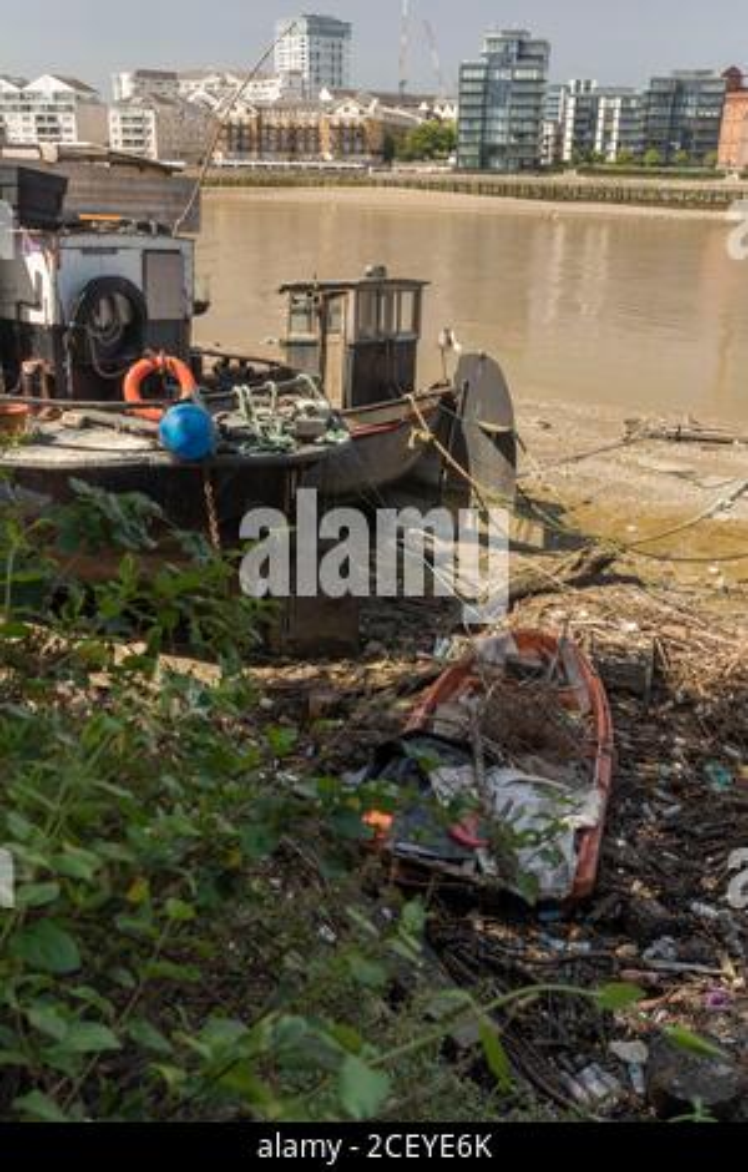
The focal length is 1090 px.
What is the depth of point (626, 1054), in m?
4.172
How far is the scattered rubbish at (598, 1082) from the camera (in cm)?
395.5
